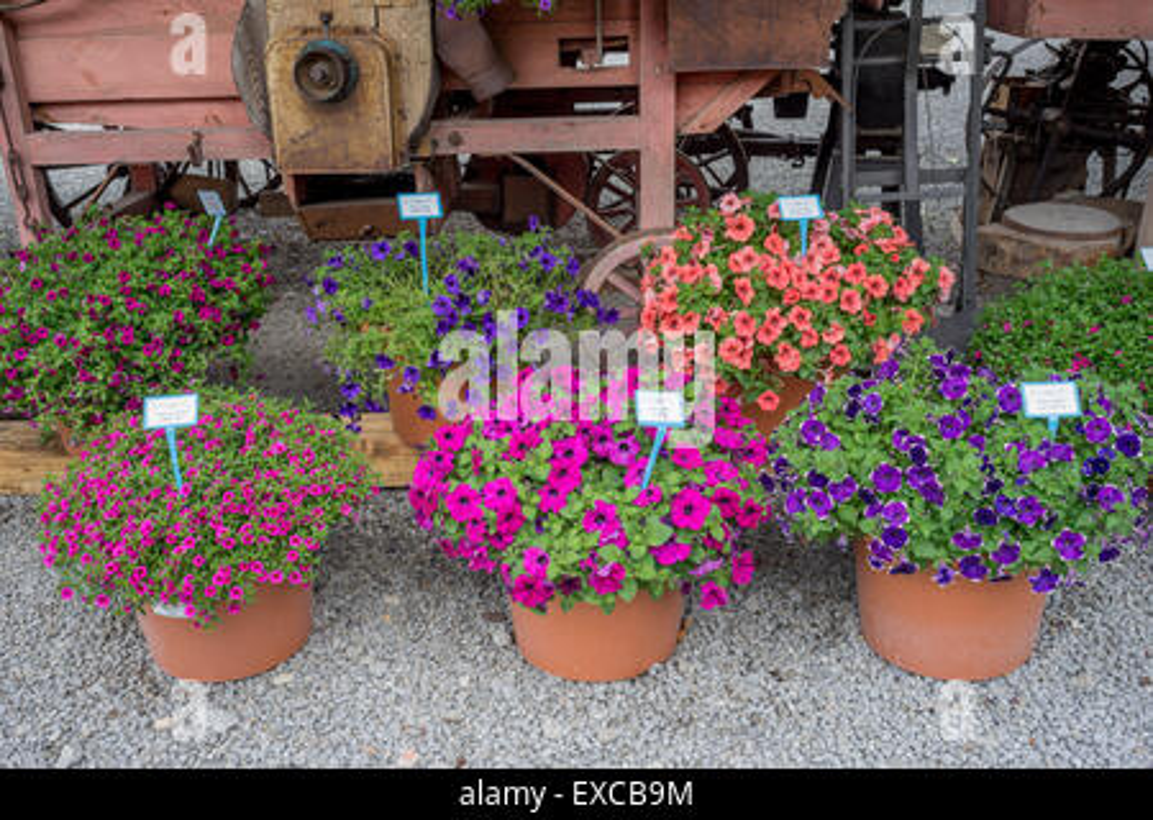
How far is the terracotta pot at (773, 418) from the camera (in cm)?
363.9
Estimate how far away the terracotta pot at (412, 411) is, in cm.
370.9
